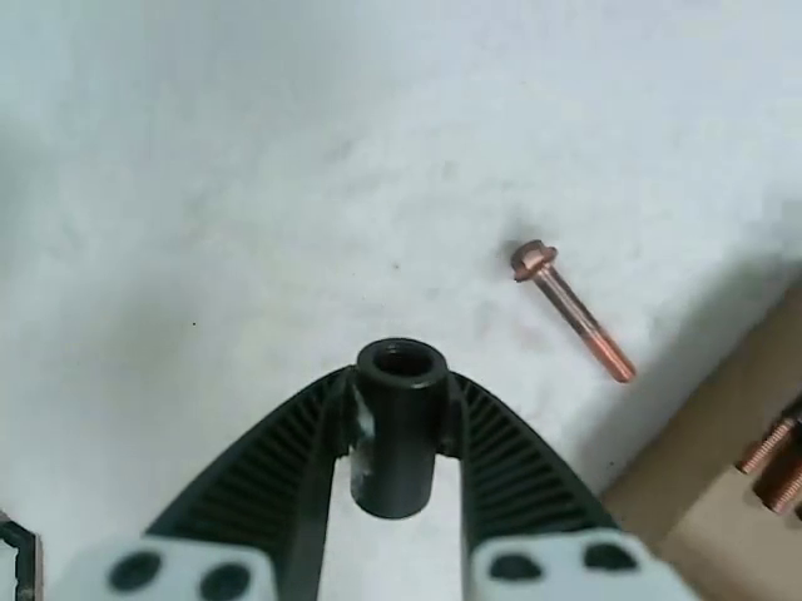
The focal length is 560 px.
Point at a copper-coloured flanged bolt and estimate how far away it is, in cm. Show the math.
Position in the image: (570, 312)
Opposite edges: (518, 248), (623, 352)
Size in the image = √((623 − 518)² + (352 − 248)²) = 148 px
Actual size ≈ 6.4 cm
Depth = focal length × actual size ÷ size in the image = 560 × 6.4 ÷ 148 = 24.2 cm
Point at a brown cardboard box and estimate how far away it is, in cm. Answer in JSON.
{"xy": [702, 457], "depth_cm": 21.4}
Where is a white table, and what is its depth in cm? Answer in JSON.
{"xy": [189, 150], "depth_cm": 22.9}
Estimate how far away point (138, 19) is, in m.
0.220
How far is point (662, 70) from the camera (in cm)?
22.2
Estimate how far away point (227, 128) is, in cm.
22.8
